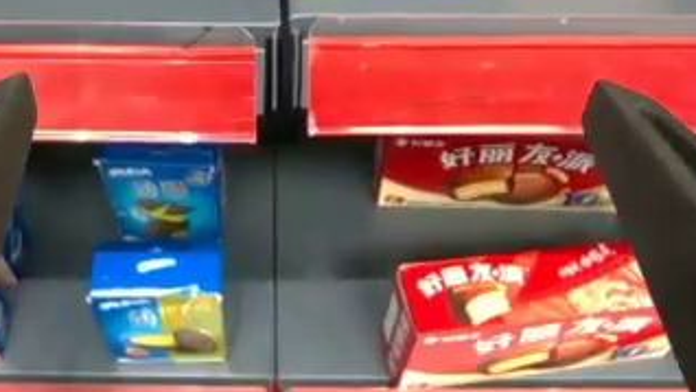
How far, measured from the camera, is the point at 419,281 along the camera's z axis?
0.56m

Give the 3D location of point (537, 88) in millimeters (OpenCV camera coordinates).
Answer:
(78, -45, 307)

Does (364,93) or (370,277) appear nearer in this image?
(364,93)

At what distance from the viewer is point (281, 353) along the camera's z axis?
633 mm

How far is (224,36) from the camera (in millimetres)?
298

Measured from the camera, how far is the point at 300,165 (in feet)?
2.41

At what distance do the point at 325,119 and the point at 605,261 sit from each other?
0.36 m

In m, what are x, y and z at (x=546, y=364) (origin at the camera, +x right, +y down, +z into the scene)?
(0.156, 0.134, 0.617)

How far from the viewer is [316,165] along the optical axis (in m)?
0.74

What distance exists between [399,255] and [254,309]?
145 mm

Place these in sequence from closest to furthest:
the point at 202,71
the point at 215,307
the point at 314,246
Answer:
the point at 202,71 → the point at 215,307 → the point at 314,246

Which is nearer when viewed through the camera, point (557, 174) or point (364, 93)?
point (364, 93)

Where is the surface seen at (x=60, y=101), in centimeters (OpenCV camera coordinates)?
(-12.4, -4.0, 29.3)

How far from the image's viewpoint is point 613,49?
0.30 meters

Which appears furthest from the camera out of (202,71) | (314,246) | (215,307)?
(314,246)

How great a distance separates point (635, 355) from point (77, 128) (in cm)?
51.1

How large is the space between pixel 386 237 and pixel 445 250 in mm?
56

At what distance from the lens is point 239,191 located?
28.06 inches

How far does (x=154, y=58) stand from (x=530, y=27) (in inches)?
6.18

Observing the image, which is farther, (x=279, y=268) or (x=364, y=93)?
(x=279, y=268)

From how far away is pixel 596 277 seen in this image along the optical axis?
1.902ft

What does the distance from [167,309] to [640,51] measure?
1.252 feet

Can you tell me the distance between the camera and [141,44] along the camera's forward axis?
293 millimetres
